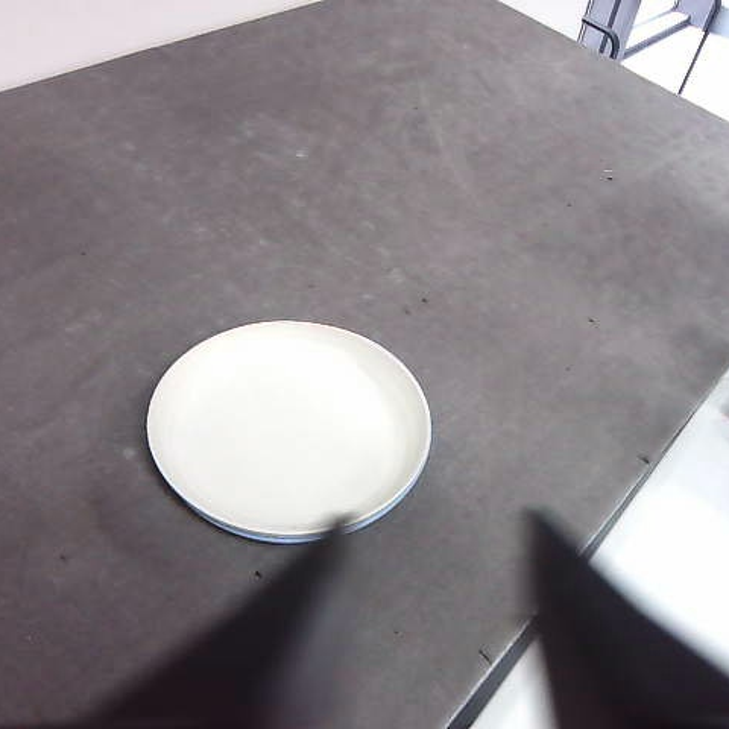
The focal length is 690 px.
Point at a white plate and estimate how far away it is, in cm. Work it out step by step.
Location: (289, 426)
Edge pixels: (148, 432), (430, 432)
Size in pixels = 430 - 148 = 282 px
Real size ≈ 21.0 cm
Depth = focal length * real size / size in pixels = 690 * 21.0 / 282 = 51.4 cm
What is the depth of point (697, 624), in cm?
49.0
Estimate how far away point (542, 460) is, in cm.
56.1
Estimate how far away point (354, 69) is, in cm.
92.5
